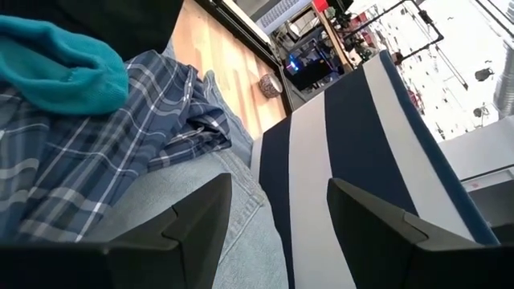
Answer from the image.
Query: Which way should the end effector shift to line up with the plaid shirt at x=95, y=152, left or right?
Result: Left
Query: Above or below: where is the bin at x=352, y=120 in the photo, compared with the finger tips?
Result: Above
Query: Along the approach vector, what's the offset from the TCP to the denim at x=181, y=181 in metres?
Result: 0.085 m
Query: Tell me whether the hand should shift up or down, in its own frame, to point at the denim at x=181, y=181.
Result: Down
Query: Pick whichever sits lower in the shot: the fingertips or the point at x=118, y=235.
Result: The point at x=118, y=235
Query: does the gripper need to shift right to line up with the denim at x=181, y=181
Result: Nope
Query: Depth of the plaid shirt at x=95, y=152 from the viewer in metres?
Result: 0.150 m
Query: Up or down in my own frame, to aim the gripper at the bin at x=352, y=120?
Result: Down
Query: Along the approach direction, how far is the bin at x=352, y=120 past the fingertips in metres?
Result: 0.199 m
